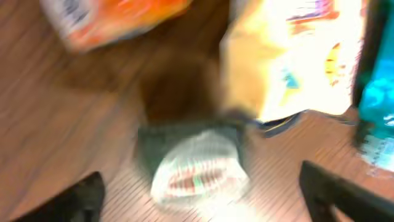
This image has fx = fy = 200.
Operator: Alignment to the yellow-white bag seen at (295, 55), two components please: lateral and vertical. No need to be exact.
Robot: 0.06 m to the right, then 0.05 m up
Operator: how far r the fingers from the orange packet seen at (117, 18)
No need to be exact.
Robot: about 0.10 m
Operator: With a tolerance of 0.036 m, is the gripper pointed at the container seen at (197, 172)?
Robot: yep
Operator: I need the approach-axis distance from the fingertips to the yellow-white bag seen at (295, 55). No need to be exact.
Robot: about 0.05 m
